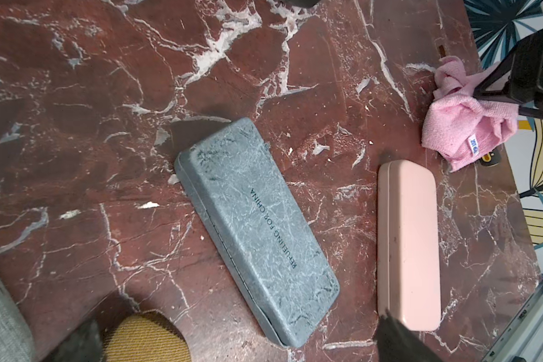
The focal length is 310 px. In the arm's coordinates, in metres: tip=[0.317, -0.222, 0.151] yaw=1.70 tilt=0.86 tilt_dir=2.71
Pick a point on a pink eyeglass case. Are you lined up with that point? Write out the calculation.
Pink eyeglass case: pixel (407, 183)
Going straight down, the gripper lands at: (134, 279)
Gap right in the picture ≈ 0.277 m
Gap up in the picture ≈ 0.077 m
Picture right, in the arm's axes = (cos(yaw), sin(yaw)) = (cos(1.70), sin(1.70)) = (-0.129, 0.992)
Picture up, in the arm's axes = (-sin(yaw), cos(yaw)) = (-0.992, -0.129)
Move = gap right * picture right + gap up * picture up = 0.277 * (-0.129, 0.992) + 0.077 * (-0.992, -0.129) = (-0.112, 0.265) m
New position = tip + move = (0.317, -0.222) + (-0.112, 0.265) = (0.205, 0.043) m
Distance to move = sqrt((-0.112)^2 + 0.265^2) = 0.288 m
Lined up (within 0.02 m)? 0.288 >= 0.02, so no
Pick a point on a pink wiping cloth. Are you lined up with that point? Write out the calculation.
Pink wiping cloth: pixel (462, 117)
Going straight down, the gripper lands at: (134, 279)
Gap right in the picture ≈ 0.382 m
Gap up in the picture ≈ 0.162 m
Picture right, in the arm's axes = (cos(yaw), sin(yaw)) = (cos(1.70), sin(1.70)) = (-0.129, 0.992)
Picture up, in the arm's axes = (-sin(yaw), cos(yaw)) = (-0.992, -0.129)
Move = gap right * picture right + gap up * picture up = 0.382 * (-0.129, 0.992) + 0.162 * (-0.992, -0.129) = (-0.210, 0.358) m
New position = tip + move = (0.317, -0.222) + (-0.210, 0.358) = (0.107, 0.136) m
Distance to move = sqrt((-0.210)^2 + 0.358^2) = 0.415 m
Lined up (within 0.02 m)? 0.415 >= 0.02, so no
